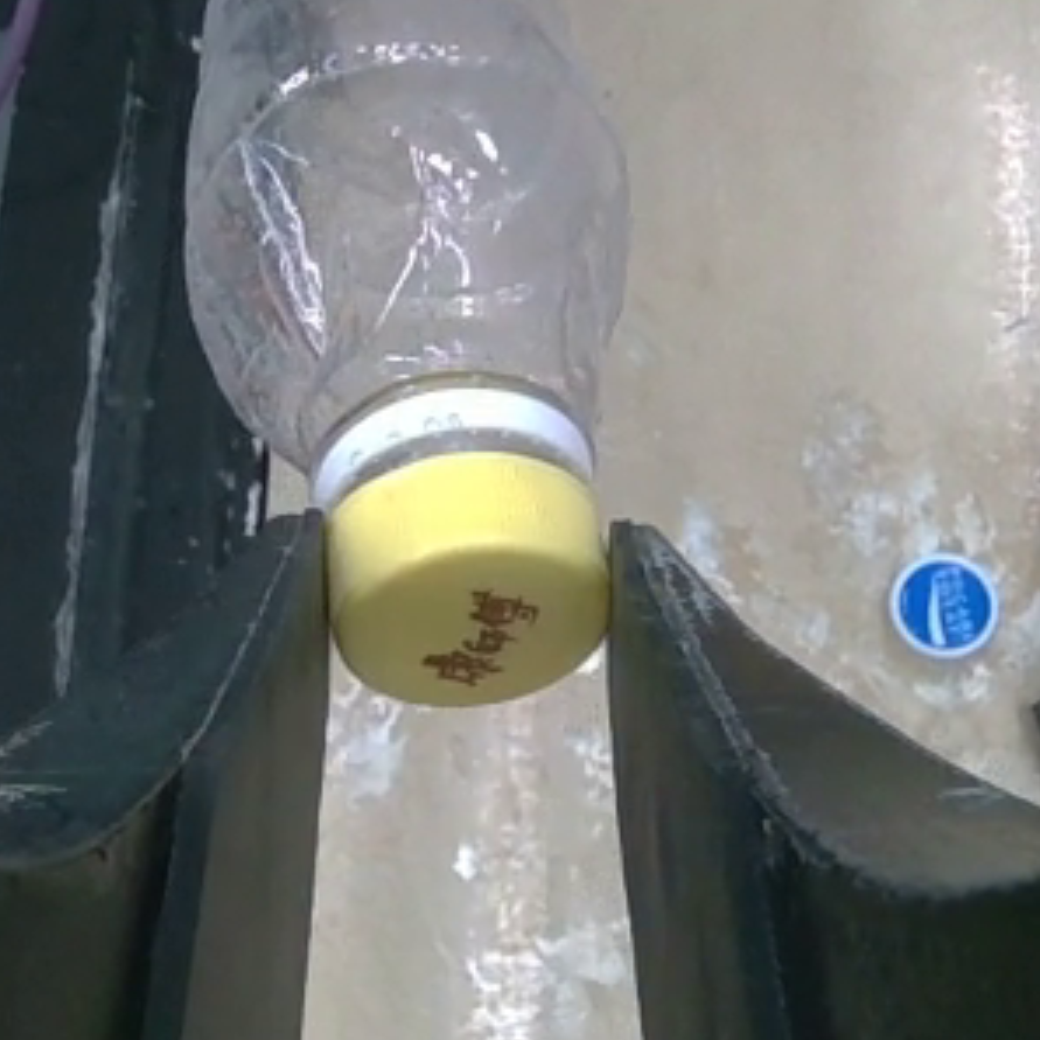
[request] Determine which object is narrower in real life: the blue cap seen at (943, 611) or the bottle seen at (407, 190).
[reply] blue cap
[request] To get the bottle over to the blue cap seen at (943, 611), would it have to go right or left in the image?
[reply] right
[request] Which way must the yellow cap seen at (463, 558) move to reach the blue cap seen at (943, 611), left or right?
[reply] right
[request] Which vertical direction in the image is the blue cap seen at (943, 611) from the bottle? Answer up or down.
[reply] down
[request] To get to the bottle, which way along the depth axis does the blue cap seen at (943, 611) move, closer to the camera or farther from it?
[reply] closer
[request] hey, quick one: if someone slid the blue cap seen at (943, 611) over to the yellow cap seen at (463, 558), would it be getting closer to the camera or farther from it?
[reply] closer
